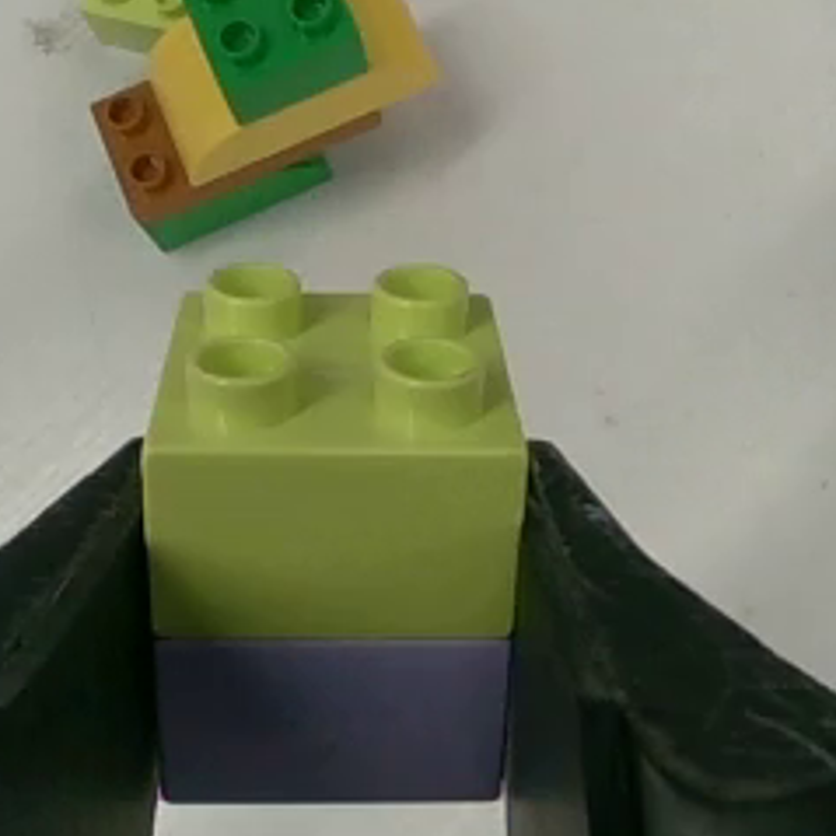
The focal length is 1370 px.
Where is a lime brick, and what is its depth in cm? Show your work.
Location: (337, 445)
Edges: (145, 452), (526, 452)
Span in pixels = 526 - 145 = 381 px
Actual span: about 3.0 cm
Distance = focal length * actual span / span in pixels = 1370 * 3.0 / 381 = 10.8 cm
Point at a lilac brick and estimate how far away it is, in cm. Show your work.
Location: (306, 718)
Edges: (159, 720), (501, 720)
Span in pixels = 501 - 159 = 342 px
Actual span: about 3.0 cm
Distance = focal length * actual span / span in pixels = 1370 * 3.0 / 342 = 12.0 cm
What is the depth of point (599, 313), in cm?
32.6
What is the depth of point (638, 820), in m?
0.07
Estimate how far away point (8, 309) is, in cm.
34.3
